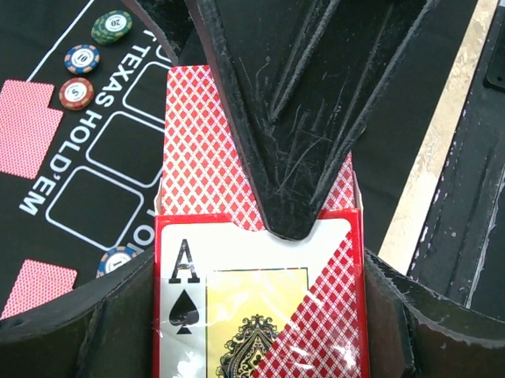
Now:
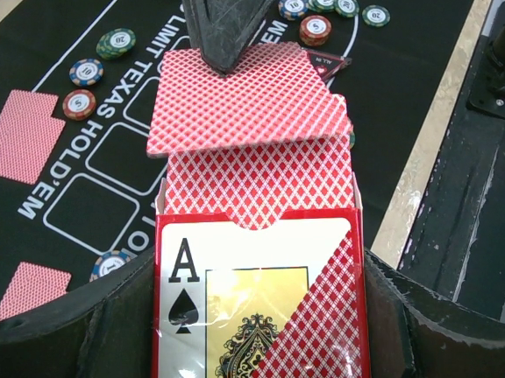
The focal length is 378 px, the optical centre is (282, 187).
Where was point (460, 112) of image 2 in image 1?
[477, 90]
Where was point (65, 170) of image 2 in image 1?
[65, 163]
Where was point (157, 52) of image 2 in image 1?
[155, 36]
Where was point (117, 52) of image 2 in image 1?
[113, 37]
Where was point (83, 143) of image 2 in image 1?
[83, 135]
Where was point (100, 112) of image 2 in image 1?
[98, 101]
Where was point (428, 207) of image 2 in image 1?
[444, 193]
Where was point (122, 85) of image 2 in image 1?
[120, 71]
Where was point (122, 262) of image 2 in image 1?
[128, 257]
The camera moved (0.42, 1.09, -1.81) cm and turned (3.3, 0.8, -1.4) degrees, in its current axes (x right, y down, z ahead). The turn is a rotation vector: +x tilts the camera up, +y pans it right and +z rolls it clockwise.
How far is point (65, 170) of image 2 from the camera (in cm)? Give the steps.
Same point in image 1: (65, 163)
Lens distortion: small
Without the rotation = (65, 163) rotated by (-3.3, -0.8, 1.4) degrees = (59, 179)
Shift in y = 179 - 170 = 9 px, too small to triangulate
Depth by eye ≈ 44.7 cm
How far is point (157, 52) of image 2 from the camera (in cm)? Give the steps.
Same point in image 1: (155, 36)
Lens distortion: small
Without the rotation = (155, 36) rotated by (-3.3, -0.8, 1.4) degrees = (155, 57)
Shift in y = 57 - 52 = 5 px, too small to triangulate
Depth by eye ≈ 51.4 cm
